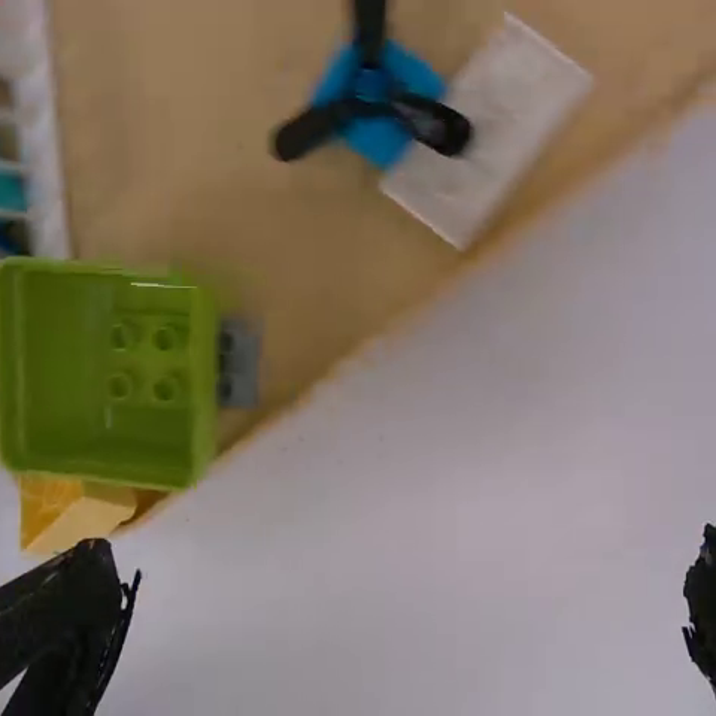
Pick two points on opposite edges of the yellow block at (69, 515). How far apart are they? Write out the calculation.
True size ≈ 3.6 cm
Opposite edges: (21, 515), (132, 515)
Apparent size = 132 - 21 = 111 px
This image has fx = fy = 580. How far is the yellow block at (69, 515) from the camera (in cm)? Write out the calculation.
Depth = focal length · true size / apparent size = 580 · 3.6 / 111 = 18.8 cm
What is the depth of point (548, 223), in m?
0.193
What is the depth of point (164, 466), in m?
0.176
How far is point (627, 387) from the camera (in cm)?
19.6
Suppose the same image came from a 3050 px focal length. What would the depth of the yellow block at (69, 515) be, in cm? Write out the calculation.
Depth = focal length · true size / apparent size = 3050 · 3.6 / 111 = 98.9 cm
